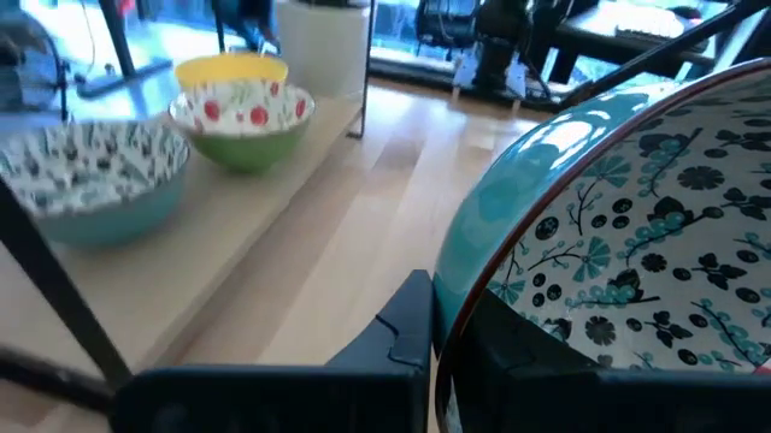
Query: what depth is the wooden board at (148,282) at
Result: Around 26.6 cm.
Query: Looking at the picture, what's the actual width of the mini bowl at (242,118)?
Result: It measures about 9.7 cm.
Query: depth from camera for the yellow bowl at (229,66)
Result: Its depth is about 44.7 cm.
